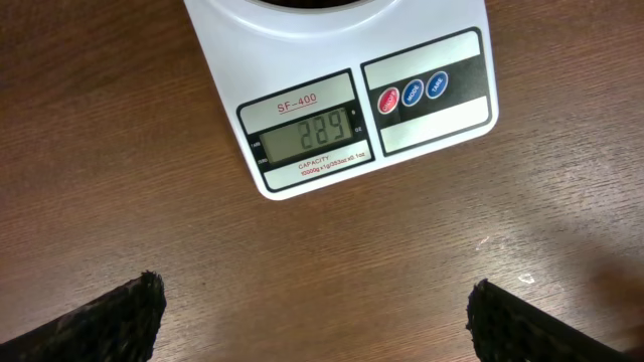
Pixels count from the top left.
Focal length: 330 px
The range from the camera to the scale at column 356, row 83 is 18.3 cm.
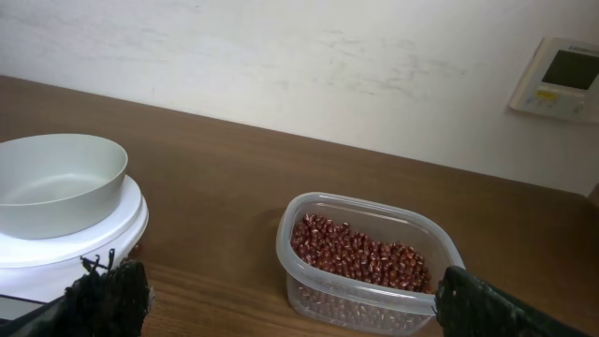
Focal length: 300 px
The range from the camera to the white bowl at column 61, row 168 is 31.3 cm.
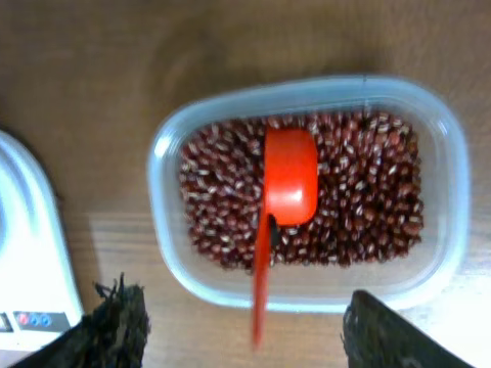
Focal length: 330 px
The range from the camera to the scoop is 17.0 cm.
